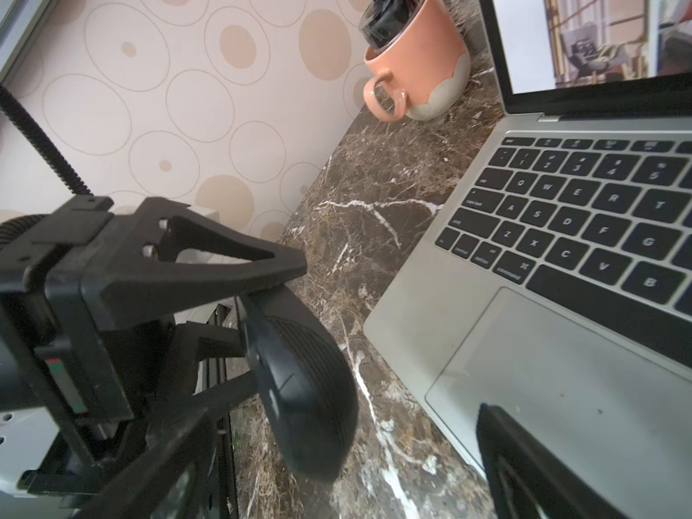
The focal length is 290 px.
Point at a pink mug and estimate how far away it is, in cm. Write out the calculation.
Pixel: (421, 67)
Endpoints: (393, 40), (449, 106)
Span in pixels = √((449 − 393)² + (106 − 40)²) = 87 px
Actual span ≈ 8.9 cm
Depth = focal length × actual span / span in pixels = 290 × 8.9 / 87 = 29.7 cm
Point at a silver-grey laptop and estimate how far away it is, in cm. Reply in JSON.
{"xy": [571, 303], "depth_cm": 15.3}
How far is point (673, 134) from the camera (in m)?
0.154
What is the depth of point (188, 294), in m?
0.107
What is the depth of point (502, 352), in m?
0.167
